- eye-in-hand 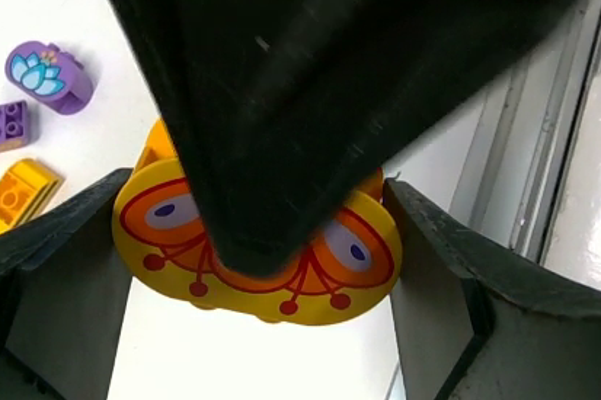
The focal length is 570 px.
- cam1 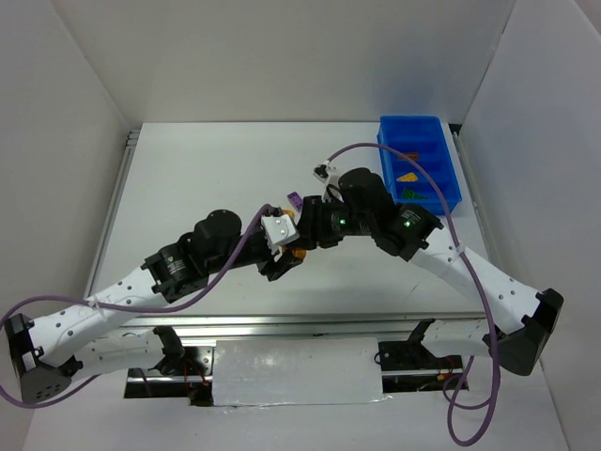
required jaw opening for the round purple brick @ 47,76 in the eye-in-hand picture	4.3 cm.
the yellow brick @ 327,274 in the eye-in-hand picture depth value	12.4 cm.
